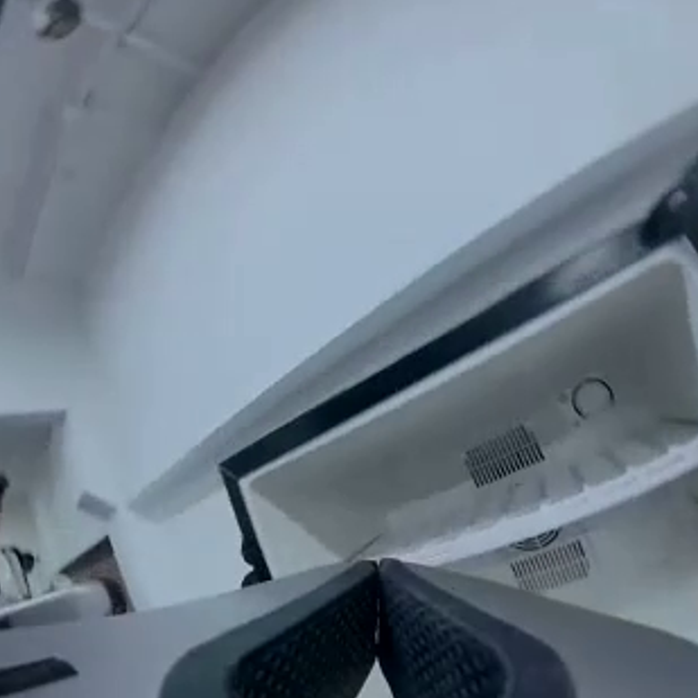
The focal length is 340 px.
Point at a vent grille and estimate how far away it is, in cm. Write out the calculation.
Position in the image: (507, 455)
Edge pixels: (468, 474), (536, 439)
Apparent size = √((536 − 468)² + (474 − 439)²) = 76 px
Real size ≈ 8.7 cm
Distance = focal length × real size ÷ apparent size = 340 × 8.7 ÷ 76 = 38.9 cm
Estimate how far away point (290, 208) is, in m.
0.840
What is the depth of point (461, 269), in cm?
70.3
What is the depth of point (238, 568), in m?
1.181
